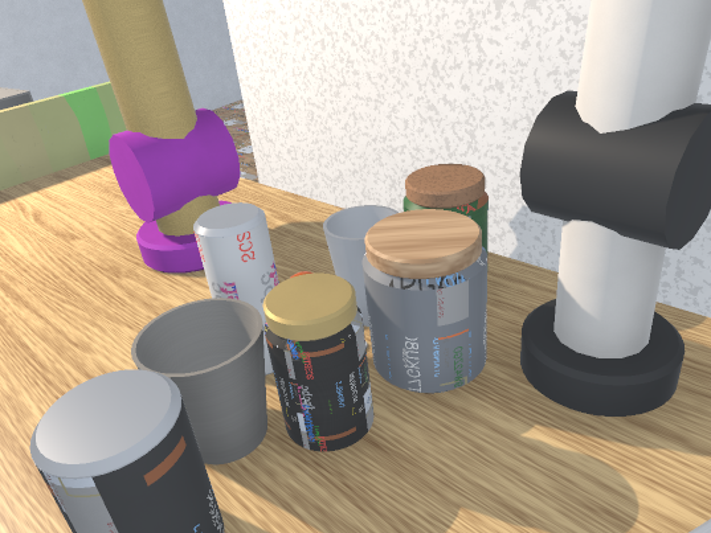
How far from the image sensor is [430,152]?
97.7 centimetres

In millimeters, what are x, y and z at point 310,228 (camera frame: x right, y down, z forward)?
(-54, -46, 703)

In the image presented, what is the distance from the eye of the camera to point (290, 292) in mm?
367

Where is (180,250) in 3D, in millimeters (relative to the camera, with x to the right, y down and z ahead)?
(-188, -17, 619)

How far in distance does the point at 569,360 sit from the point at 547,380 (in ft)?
0.069

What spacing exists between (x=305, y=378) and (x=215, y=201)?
13.92 inches

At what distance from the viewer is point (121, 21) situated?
54.4cm

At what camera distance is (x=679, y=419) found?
1.278 feet

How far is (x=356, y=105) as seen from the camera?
104.9cm

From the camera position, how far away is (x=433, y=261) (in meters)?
0.376

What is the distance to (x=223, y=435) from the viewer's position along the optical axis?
37.5cm

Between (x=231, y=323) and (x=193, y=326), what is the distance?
27 mm

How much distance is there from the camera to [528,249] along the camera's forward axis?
3.030ft

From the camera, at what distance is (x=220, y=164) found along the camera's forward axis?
62.1cm

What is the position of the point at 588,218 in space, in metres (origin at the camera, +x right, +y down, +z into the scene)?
(0.138, -0.028, 0.355)

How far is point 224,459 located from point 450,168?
11.92 inches

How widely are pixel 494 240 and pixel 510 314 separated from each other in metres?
0.470

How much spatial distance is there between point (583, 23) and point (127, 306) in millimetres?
626
